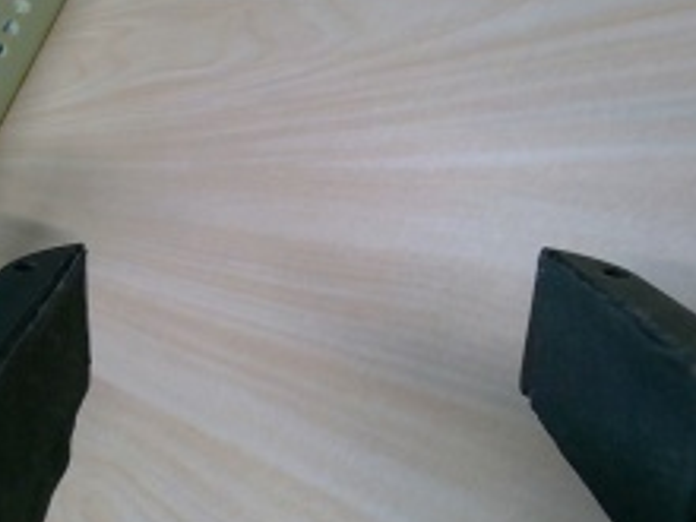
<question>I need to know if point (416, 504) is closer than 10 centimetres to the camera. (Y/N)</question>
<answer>N.</answer>
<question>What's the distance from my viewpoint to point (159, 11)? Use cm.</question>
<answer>30.6 centimetres.</answer>
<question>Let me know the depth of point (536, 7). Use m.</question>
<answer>0.174 metres.</answer>
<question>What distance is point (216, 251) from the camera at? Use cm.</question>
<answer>21.0 centimetres.</answer>
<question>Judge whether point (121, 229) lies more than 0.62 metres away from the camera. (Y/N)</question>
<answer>N.</answer>
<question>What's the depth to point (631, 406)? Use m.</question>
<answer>0.081 metres.</answer>
